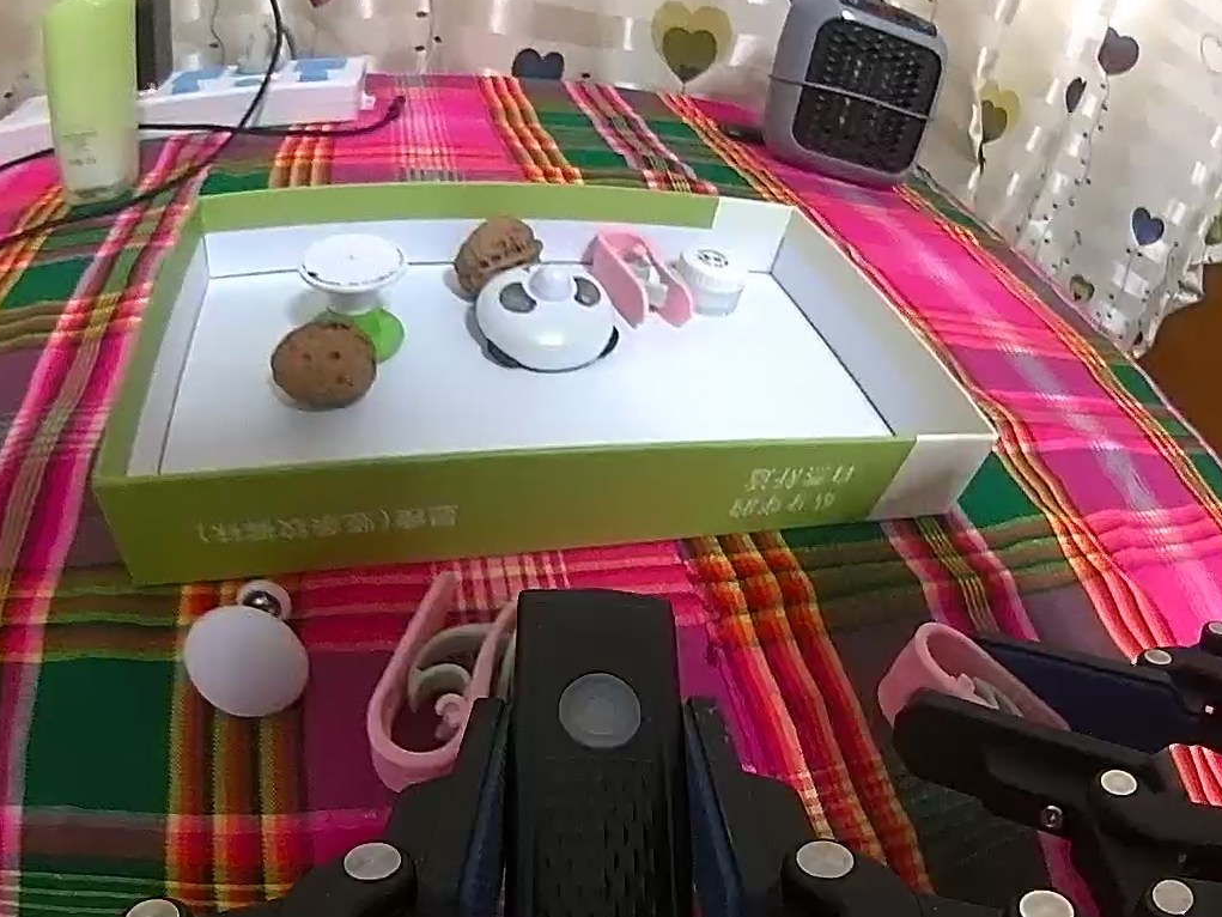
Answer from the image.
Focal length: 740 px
If only the left half of the picture were blacked out, would the pink clip be mostly blacked out too? -> yes
If the pink clip were pushed sideways toward the image's nearest edge, would it go right or left? -> left
